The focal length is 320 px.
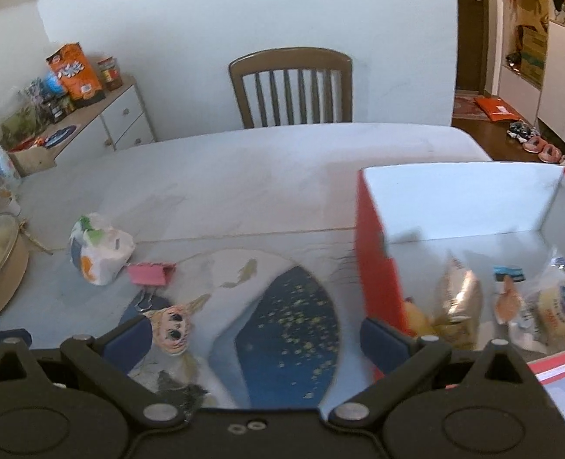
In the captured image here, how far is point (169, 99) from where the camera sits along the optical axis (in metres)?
1.23

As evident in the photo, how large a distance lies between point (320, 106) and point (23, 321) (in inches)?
46.32

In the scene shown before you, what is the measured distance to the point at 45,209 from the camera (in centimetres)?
56.0

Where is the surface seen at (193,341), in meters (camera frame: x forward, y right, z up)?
(0.313, -0.091, -0.116)

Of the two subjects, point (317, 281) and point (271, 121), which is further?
point (271, 121)

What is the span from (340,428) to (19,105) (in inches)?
50.52

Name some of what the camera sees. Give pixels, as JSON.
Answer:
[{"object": "red box", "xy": [378, 277]}]

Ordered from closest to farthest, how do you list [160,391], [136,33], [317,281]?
1. [160,391]
2. [317,281]
3. [136,33]

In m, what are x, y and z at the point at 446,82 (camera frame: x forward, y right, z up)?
(1.113, 0.682, 0.607)

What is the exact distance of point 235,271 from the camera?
0.38 m

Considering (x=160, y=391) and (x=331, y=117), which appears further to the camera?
(x=331, y=117)

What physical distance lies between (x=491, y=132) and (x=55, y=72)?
2721 millimetres

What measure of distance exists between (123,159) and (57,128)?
0.55 m

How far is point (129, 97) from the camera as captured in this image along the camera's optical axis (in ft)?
3.65

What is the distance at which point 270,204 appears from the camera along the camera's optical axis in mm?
459

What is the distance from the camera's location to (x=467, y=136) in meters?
0.55

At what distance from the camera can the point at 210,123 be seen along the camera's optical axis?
1307mm

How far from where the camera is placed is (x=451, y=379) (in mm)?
77
